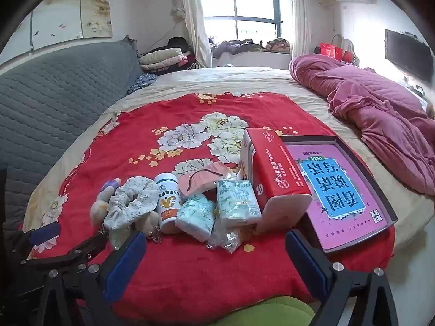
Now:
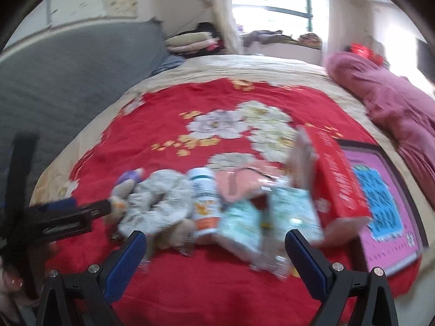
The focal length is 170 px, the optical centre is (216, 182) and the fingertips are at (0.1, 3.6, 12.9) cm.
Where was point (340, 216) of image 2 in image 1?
[274, 196]
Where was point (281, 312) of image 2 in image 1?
[236, 282]
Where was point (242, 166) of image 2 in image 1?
[200, 169]
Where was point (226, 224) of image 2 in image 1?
[183, 211]
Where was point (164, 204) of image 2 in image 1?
[137, 201]
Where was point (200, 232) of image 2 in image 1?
[164, 220]
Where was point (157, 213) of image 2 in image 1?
[131, 208]
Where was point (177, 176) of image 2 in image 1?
[147, 180]
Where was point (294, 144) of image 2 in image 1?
[242, 145]
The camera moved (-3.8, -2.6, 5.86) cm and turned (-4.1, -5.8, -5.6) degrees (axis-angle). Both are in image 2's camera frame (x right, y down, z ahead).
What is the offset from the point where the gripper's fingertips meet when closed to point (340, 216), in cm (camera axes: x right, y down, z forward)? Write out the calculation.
Same point in image 1: (274, 196)
Lens distortion: too large to triangulate
Depth ~ 14.0 cm
Right of the camera ~ 12.9 cm
Down from the camera ~ 3.5 cm
From the fingertips = (right, down, depth) - fingertips = (12.9, 3.5, 14.0) - (0.1, 3.6, 12.9) = (12.8, -0.1, 1.1) cm
Between the fingers? no
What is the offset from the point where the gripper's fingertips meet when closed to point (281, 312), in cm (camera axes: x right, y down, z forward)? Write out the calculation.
Same point in image 1: (236, 282)
Lens distortion: too large to triangulate
Depth ~ 13.8 cm
Right of the camera ~ 7.2 cm
Down from the camera ~ 14.5 cm
From the fingertips = (right, down, depth) - fingertips = (7.2, 14.5, 13.8) - (0.1, 3.6, 12.9) = (7.1, 10.9, 0.9) cm
Between the fingers? no
